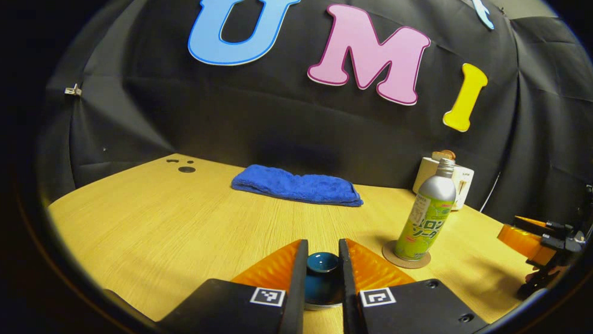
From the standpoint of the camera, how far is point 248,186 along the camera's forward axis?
19.69 inches

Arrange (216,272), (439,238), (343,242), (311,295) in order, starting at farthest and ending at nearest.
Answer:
(439,238) > (216,272) > (343,242) > (311,295)

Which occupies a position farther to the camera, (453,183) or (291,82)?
(291,82)

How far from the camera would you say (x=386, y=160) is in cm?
64.7

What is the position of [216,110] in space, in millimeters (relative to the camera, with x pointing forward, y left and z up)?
(565, 265, 197)

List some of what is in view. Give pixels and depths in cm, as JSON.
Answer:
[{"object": "round coaster", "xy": [409, 263], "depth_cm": 23.6}, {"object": "dark teal teacup lid", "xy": [323, 279], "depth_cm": 10.4}, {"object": "folded blue towel", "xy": [295, 186], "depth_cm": 53.2}]

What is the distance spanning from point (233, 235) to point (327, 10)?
70.5 cm

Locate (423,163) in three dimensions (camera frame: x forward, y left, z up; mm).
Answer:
(634, -484, 6)

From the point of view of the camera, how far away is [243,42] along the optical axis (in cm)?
45.1

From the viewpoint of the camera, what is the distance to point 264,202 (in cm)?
45.1

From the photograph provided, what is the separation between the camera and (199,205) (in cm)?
36.2

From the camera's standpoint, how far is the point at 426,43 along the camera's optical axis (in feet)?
1.418

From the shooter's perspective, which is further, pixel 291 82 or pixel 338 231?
pixel 291 82

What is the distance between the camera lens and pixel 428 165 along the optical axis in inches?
23.59

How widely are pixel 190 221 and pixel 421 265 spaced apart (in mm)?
396

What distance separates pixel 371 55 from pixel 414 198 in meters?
0.583

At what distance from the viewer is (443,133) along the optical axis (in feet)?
1.930

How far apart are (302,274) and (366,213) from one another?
1.321ft
